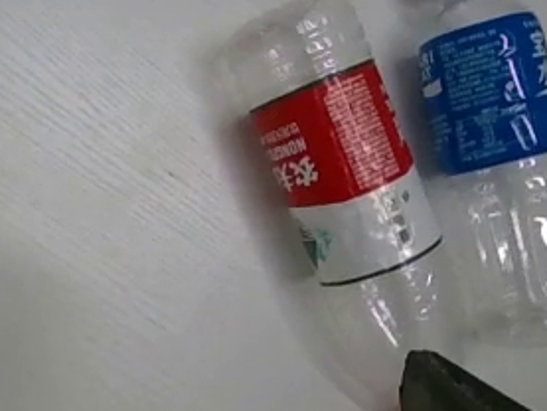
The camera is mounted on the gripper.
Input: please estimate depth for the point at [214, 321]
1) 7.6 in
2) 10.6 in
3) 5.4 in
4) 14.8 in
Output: 4
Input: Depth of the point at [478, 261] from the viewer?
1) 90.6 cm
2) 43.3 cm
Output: 2
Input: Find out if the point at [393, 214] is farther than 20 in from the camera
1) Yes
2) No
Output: 2
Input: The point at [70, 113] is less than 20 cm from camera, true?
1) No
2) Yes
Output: 1
